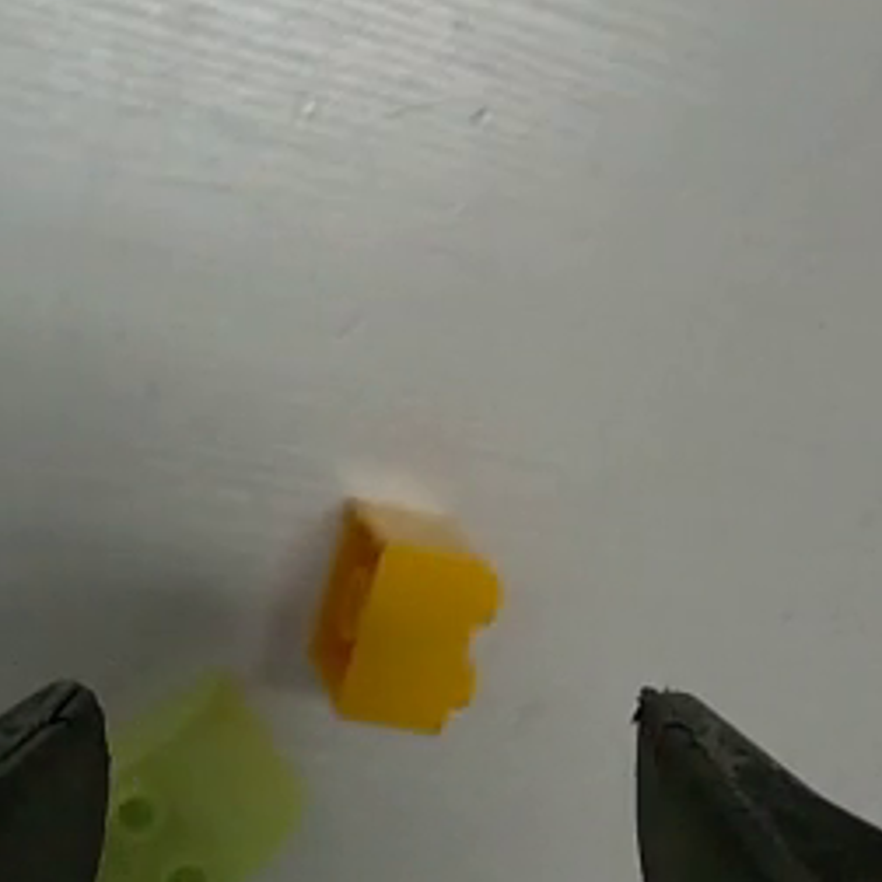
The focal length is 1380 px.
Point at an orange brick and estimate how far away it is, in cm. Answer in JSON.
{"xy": [400, 617], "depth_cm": 22.8}
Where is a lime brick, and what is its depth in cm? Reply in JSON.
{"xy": [155, 852], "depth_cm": 23.9}
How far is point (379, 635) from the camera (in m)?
0.228
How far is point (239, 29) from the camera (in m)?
0.226
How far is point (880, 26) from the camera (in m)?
0.251
